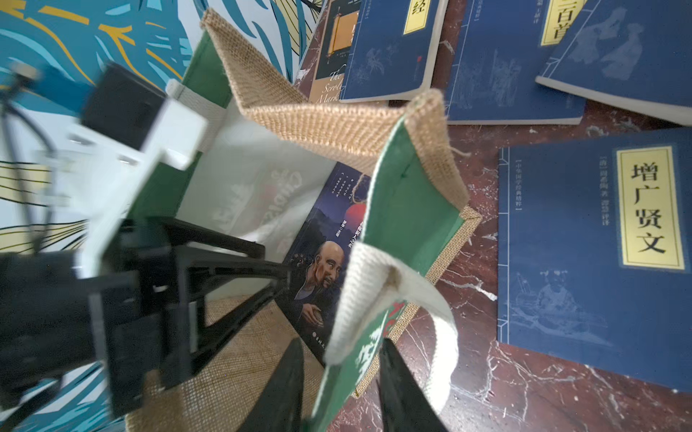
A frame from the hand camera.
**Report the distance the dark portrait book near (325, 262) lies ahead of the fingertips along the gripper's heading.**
About 0.190 metres, forward only.

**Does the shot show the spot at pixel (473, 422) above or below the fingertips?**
The spot at pixel (473, 422) appears below the fingertips in the shot.

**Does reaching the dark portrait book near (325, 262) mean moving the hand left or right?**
The answer is left.

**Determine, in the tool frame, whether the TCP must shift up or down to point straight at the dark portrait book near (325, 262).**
Move down.

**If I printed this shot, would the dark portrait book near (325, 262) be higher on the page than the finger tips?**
Yes.

